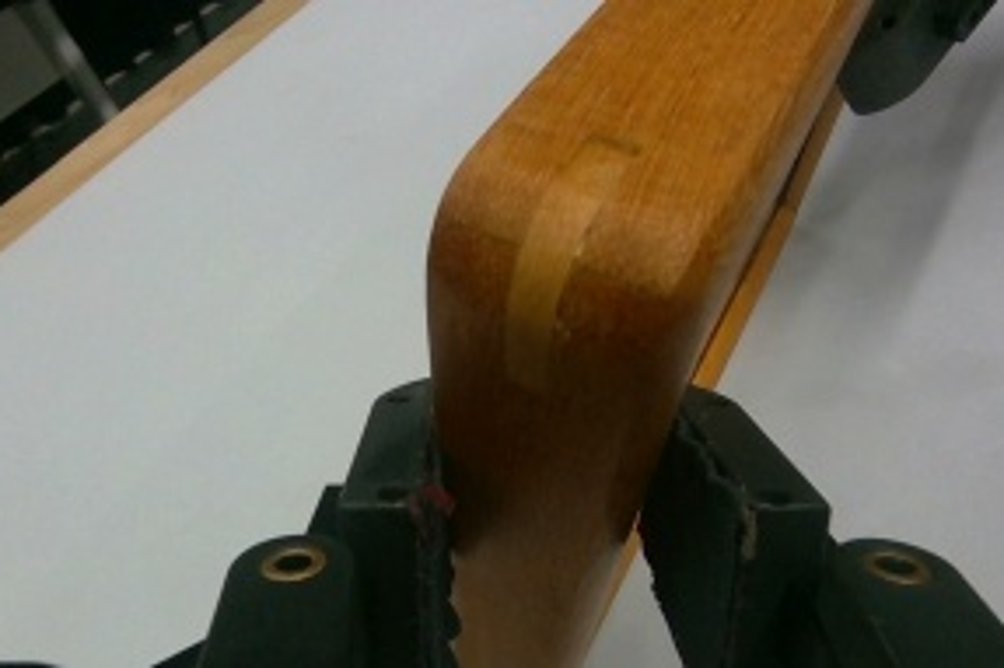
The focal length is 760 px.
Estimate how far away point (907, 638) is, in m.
0.061
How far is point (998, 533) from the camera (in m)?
0.159
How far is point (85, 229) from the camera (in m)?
0.342
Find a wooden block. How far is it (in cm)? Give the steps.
Location: (617, 190)
Edges: (433, 239), (698, 357)
Apparent size = √((698 - 433)² + (357 - 239)²) = 290 px
Physical size ≈ 2.8 cm
Distance = focal length · physical size / apparent size = 760 · 2.8 / 290 = 7.3 cm
